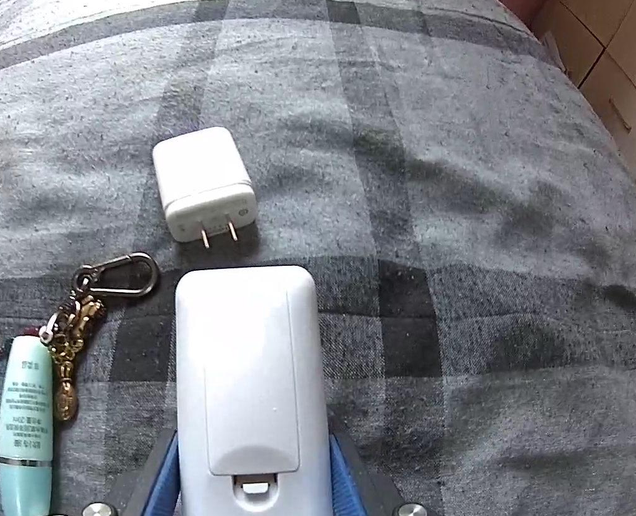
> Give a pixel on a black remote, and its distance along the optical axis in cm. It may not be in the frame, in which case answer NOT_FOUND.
NOT_FOUND
